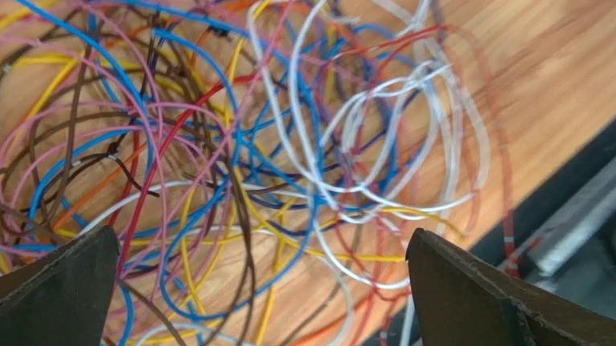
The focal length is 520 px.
Question: From where this photo was taken, how far away is the surface at <241, 151> (meters)? Return JSON.
Answer: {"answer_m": 0.219}

Question: From where this photo was taken, how far away is the surface at <523, 344> (meters)? Return JSON.
Answer: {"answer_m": 0.086}

Question: From where this photo was taken, how far away is the surface at <360, 122> (meters)? Return JSON.
Answer: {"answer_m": 0.246}

Question: From where this photo was taken, how far away is the surface at <495, 24> (meters)? Return JSON.
Answer: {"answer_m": 0.281}

Question: From where this photo was taken, how far away is the surface at <364, 25> (meters)? Return JSON.
Answer: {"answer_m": 0.243}

Question: From where this photo was taken, how far away is the surface at <260, 276> (meters)? Return JSON.
Answer: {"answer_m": 0.231}

Question: What's the camera depth reading for the surface at <388, 104> (meters)? Return JSON.
Answer: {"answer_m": 0.253}

